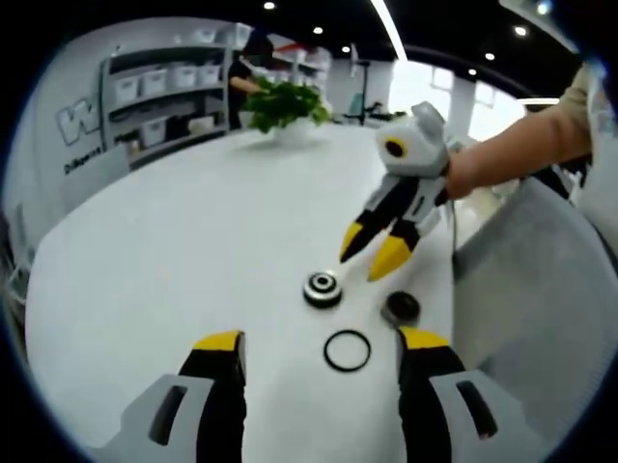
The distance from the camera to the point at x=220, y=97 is 215.8 cm.
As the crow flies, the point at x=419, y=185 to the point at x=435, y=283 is 13.5 cm.
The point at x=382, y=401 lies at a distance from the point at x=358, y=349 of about 5.9 cm.
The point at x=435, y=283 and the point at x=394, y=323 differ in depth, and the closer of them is the point at x=394, y=323.
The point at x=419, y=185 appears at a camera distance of 20.0 cm.
